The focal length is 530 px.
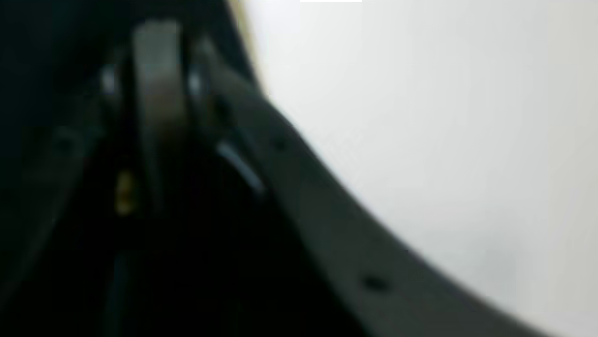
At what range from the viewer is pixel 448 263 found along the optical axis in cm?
12.6

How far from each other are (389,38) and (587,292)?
6.5 cm

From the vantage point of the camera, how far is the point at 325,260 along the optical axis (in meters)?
0.065

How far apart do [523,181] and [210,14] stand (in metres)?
0.081

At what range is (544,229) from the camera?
0.126 meters

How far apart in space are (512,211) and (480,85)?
0.091ft

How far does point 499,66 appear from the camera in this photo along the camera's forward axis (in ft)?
0.422

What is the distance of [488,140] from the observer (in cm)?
12.8

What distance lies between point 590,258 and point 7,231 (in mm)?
113

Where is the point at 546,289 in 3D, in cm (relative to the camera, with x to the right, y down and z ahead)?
(4.8, 2.4, 12.5)

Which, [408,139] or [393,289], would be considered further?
[408,139]

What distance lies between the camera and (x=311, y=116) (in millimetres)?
130

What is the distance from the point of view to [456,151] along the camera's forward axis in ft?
0.419

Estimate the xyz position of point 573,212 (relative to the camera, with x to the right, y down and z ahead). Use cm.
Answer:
(5.4, 0.8, 12.6)

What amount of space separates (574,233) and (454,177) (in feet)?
0.080

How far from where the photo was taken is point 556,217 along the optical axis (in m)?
0.126

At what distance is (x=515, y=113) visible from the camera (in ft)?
0.419

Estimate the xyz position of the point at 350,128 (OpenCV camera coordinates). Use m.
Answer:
(0.011, -0.010, 0.129)

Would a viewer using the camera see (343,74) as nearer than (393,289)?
No

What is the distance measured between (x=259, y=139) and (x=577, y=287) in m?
0.077
